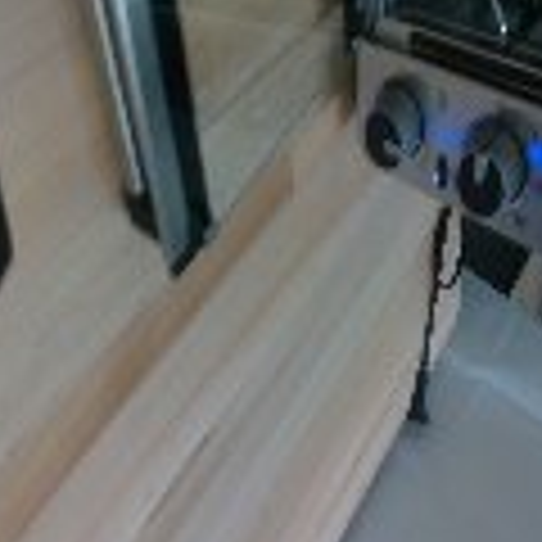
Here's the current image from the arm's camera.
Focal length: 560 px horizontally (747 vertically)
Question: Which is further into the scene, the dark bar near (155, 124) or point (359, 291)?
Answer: Point (359, 291).

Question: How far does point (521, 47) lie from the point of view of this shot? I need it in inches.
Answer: 12 inches.

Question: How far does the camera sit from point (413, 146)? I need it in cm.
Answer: 35 centimeters.

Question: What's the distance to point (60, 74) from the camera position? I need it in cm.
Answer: 24 centimeters.

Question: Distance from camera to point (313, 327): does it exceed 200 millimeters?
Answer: Yes.

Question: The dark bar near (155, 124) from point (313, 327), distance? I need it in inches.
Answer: 10 inches.

